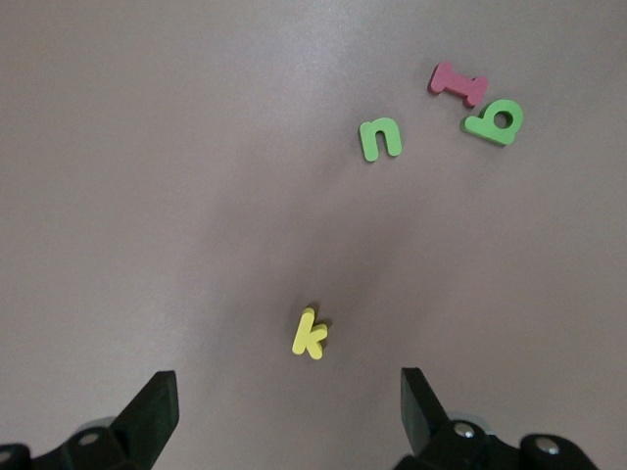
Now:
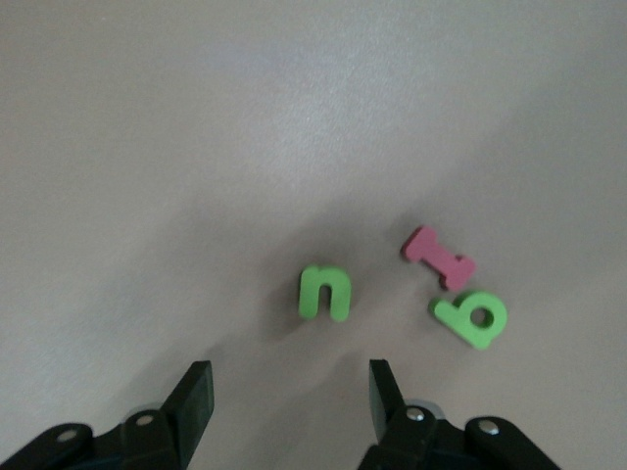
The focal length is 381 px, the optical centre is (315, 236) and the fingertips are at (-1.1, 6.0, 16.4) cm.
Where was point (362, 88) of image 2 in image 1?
out of view
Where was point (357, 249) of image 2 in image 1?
[394, 97]
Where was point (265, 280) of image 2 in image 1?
[333, 143]
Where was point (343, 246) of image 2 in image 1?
[383, 99]
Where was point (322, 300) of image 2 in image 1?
[379, 143]
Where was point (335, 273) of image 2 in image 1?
[384, 120]
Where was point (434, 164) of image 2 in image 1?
[435, 12]
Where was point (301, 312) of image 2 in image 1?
[366, 158]
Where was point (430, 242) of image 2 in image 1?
[448, 73]
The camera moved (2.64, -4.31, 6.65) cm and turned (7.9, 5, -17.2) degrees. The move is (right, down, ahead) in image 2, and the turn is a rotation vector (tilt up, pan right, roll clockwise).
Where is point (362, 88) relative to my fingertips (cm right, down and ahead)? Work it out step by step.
Same point in image 1: out of view, so can't triangulate
Depth by eye: about 16.8 cm
Right of the camera = (x - centre x) * depth / focal length = (362 - 315) * 16.8 / 381 = 2.1 cm
Down from the camera = (y - centre y) * depth / focal length = (88 - 236) * 16.8 / 381 = -6.5 cm
Offset = (right, down, depth) - fingertips = (2.1, -6.5, 16.8) - (-1.1, 6.0, 16.4) = (3.2, -12.5, 0.4) cm
Would the fingertips close on that exact spot? no
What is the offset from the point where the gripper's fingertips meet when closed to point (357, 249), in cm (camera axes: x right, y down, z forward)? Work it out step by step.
Same point in image 1: (394, 97)
Lens distortion: small
With the camera's turn undone = (394, 97) rotated by (-7.9, -5, 17.2) degrees = (386, 178)
Shift in y = 178 - 249 = -71 px
Pixels from centre = 178 - 236 = -58 px
Depth = (focal length * move down - pixels from centre * move ahead) / shift = (381 * (-4.31) - (-58) * 6.65) / (-71) = (-1642.11 - (-385.7)) / (-71) = -1256.41 / (-71) = 17.7 cm
Right of the camera = (x - centre x) * depth / focal length = (357 - 315) * 17.7 / 381 = 2.0 cm
Down from the camera = (y - centre y) * depth / focal length = (249 - 236) * 17.7 / 381 = 0.6 cm
Offset = (right, down, depth) - fingertips = (2.0, 0.6, 17.7) - (-1.1, 6.0, 16.4) = (3.1, -5.4, 1.3) cm
Would the fingertips close on that exact spot? no
